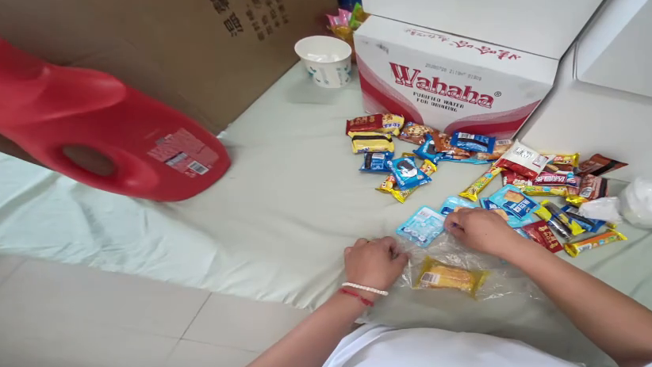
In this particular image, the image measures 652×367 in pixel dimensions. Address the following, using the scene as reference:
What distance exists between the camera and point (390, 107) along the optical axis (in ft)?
1.876

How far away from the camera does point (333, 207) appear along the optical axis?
1.604ft

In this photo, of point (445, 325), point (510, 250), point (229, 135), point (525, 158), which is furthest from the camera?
point (229, 135)

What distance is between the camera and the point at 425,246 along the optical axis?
0.397 metres

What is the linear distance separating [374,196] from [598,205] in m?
0.427

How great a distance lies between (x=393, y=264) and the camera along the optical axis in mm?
337

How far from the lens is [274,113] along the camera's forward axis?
0.673 meters

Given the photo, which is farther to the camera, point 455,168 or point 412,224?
point 455,168

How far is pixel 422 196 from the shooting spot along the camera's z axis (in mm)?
458

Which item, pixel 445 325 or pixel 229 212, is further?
pixel 229 212

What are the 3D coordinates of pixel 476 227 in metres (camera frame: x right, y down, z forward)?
(0.199, 0.075, 0.297)

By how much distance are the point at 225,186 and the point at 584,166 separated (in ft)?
2.310

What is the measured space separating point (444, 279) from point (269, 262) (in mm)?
287

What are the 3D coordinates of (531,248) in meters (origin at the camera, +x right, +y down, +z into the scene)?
(0.251, 0.103, 0.241)

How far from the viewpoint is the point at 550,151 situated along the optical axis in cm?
40.7

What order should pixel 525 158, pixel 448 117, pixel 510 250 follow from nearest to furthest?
1. pixel 510 250
2. pixel 525 158
3. pixel 448 117

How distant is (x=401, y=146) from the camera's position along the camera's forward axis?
544 millimetres

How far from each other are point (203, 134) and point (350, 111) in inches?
11.74

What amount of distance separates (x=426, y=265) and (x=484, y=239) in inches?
4.91

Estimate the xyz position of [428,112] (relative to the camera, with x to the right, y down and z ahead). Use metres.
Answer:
(0.206, -0.198, 0.525)

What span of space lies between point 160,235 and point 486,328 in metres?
0.571

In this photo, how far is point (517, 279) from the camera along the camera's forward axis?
31.7 cm

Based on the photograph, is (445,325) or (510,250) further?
(445,325)
